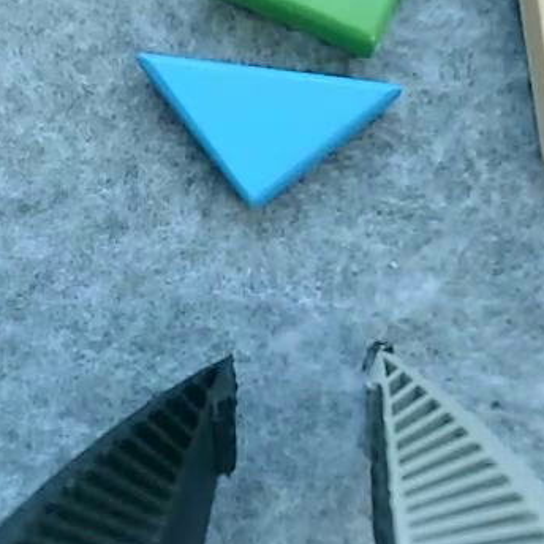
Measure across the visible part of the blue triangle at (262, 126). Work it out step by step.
True size ≈ 2.4 cm
Endpoints: (252, 206), (270, 68)
Apparent size = sqrt((270 - 252)^2 + (206 - 68)^2) = 139 px
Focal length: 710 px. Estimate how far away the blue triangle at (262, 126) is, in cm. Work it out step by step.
Depth = focal length * true size / apparent size = 710 * 2.4 / 139 = 12.3 cm
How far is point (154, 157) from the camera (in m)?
0.129
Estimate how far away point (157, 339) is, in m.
0.127
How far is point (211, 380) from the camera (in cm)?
11.7
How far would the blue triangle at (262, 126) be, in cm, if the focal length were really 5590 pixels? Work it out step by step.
Depth = focal length * true size / apparent size = 5590 * 2.4 / 139 = 96.5 cm
